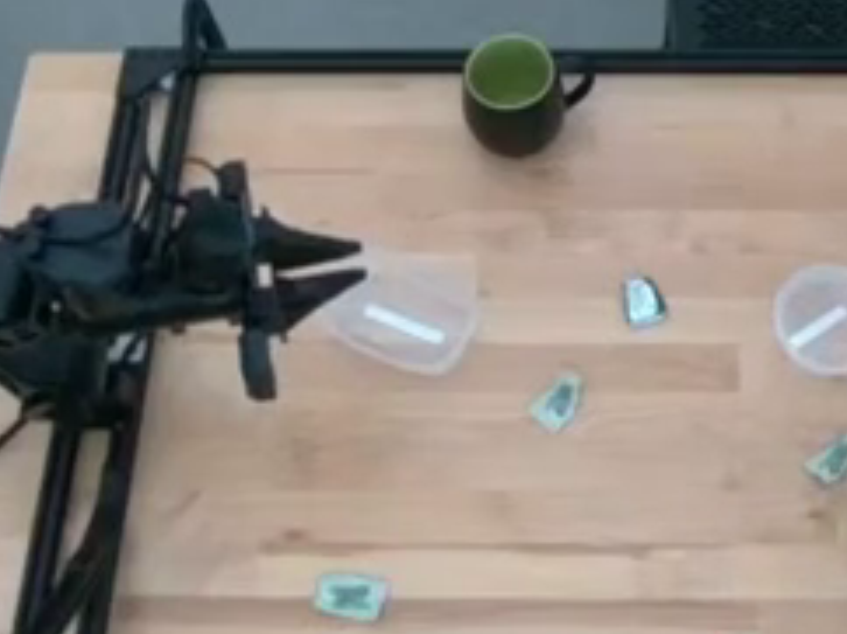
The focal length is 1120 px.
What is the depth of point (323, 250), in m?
0.849
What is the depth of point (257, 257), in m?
0.836
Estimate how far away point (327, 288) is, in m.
0.825
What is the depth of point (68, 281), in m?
0.711
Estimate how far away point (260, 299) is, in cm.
80.0
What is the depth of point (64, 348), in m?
0.906
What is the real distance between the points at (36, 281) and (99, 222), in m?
0.080
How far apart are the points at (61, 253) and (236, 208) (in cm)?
11.5
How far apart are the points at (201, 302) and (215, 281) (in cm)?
3.2
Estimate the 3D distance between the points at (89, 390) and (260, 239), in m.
0.219
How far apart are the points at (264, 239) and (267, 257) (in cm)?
2.6
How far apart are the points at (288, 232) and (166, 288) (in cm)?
9.7
